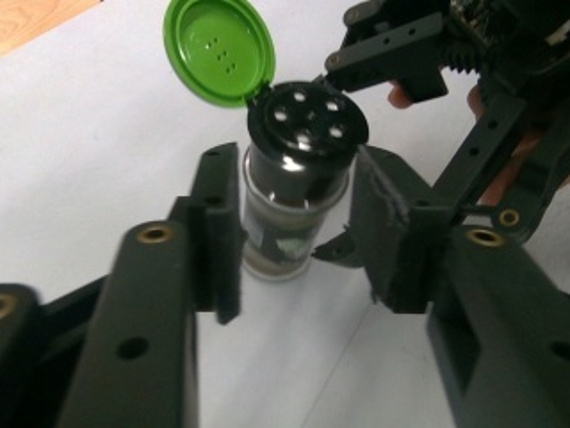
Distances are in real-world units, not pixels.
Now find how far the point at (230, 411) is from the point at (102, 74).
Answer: Straight line: 237 mm.
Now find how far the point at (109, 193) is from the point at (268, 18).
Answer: Straight line: 207 mm.
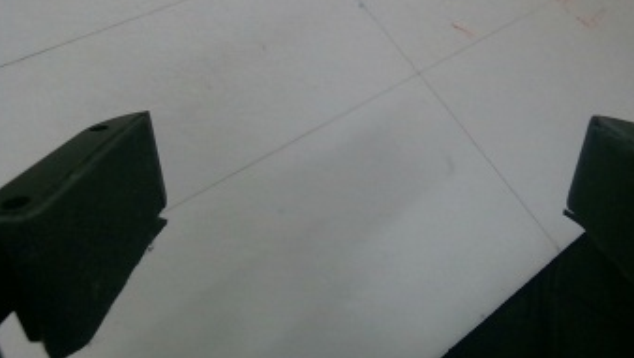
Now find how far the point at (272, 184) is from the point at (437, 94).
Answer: Straight line: 94 mm.
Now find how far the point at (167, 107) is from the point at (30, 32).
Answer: Straight line: 71 mm.
